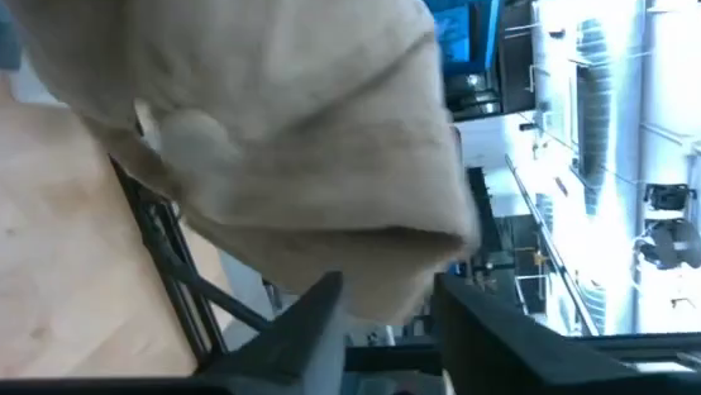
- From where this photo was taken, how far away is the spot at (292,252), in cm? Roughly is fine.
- approx. 14 cm
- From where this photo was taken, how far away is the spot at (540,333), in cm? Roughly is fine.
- approx. 7 cm
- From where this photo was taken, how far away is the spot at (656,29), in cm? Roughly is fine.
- approx. 365 cm
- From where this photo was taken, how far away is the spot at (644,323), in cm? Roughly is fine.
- approx. 402 cm
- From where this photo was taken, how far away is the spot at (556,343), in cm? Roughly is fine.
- approx. 6 cm
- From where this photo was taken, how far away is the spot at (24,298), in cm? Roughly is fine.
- approx. 49 cm
